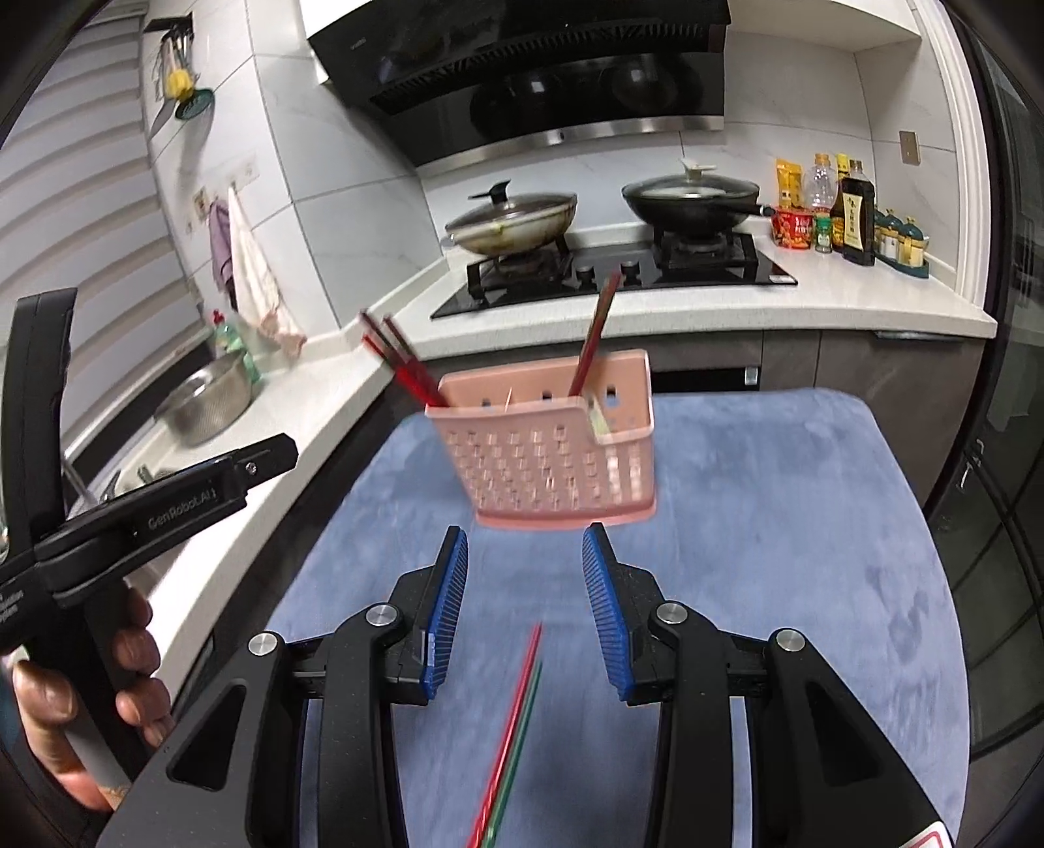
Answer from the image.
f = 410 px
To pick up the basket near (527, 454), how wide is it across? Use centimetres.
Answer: Around 17.6cm across.
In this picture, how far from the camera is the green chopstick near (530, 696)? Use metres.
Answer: About 0.262m from the camera.
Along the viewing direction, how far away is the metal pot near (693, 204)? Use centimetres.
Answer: Roughly 64.2cm from the viewpoint.
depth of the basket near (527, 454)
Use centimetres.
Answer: Estimated at 33.8cm.
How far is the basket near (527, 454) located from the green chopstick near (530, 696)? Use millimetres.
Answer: Best guess: 197mm.
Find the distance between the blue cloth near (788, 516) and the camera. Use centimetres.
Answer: 32.1cm, roughly.
